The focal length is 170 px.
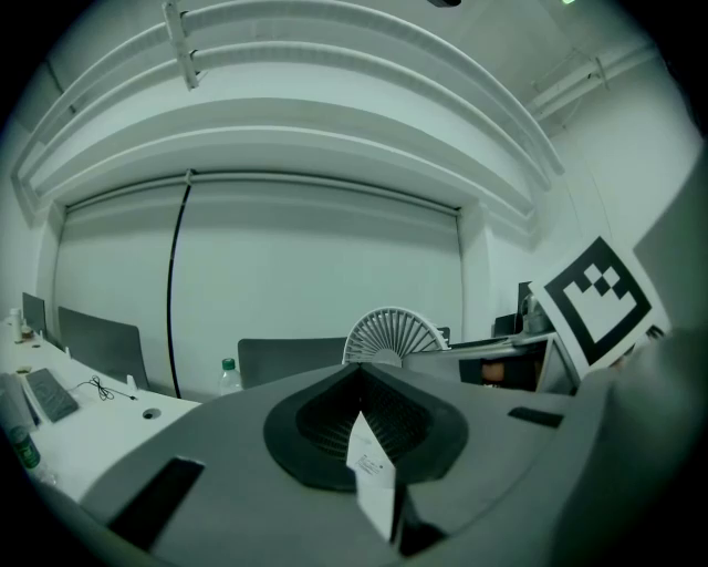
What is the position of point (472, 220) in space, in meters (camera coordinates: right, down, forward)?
(0.821, -0.425, 1.001)

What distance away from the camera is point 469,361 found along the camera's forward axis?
0.092 m

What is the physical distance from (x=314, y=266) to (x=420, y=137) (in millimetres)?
936

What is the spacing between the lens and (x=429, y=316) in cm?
95.6

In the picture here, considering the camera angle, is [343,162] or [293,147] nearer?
[293,147]

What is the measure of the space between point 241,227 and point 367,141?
78.8 centimetres

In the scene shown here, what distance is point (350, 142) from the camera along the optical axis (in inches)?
26.66

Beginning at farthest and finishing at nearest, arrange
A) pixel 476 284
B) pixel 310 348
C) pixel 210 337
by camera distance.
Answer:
pixel 476 284
pixel 210 337
pixel 310 348

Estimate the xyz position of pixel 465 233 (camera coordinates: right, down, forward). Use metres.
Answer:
(0.787, -0.349, 1.061)

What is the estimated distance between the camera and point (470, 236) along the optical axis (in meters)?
1.021

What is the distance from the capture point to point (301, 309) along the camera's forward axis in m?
0.756

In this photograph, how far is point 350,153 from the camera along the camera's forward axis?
0.680 meters

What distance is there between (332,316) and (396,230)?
60.1 cm

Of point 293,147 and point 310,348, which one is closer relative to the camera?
point 310,348

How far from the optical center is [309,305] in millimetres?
768

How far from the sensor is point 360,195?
899mm

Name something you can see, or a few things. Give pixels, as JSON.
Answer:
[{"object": "small white printed label", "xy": [371, 466]}]

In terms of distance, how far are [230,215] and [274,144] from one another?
403 millimetres
